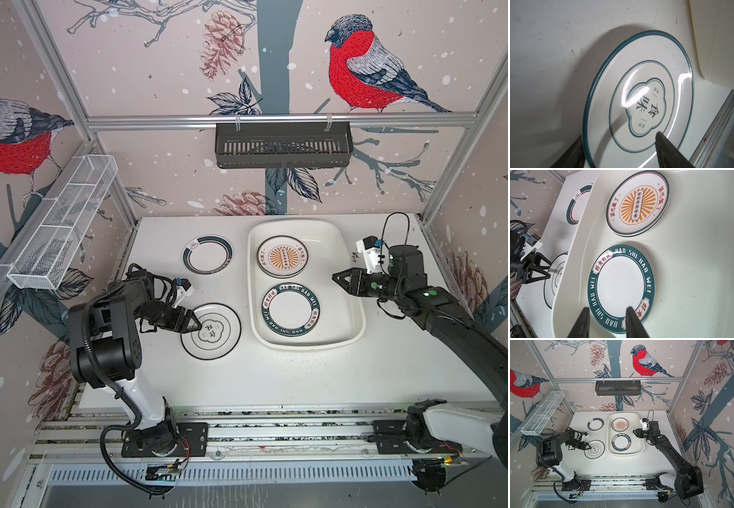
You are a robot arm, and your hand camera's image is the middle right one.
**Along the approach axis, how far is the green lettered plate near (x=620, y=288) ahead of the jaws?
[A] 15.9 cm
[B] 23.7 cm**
A

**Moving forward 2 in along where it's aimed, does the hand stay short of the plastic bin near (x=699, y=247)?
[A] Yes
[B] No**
A

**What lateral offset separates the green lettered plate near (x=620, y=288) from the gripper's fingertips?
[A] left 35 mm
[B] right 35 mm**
B

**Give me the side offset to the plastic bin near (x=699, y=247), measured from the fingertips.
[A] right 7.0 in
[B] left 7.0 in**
A

